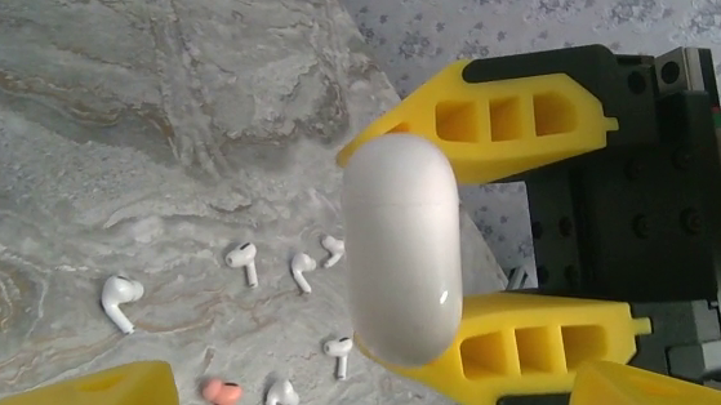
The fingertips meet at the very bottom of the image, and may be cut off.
Q1. Determine whether the gripper is lined up with the white case at column 399, row 248 to a tolerance of 1.1 centimeters.
A1. no

Q2. Along the approach direction, how far is the white case at column 399, row 248 past the fingertips in centimetres?
A2. 0.9 centimeters

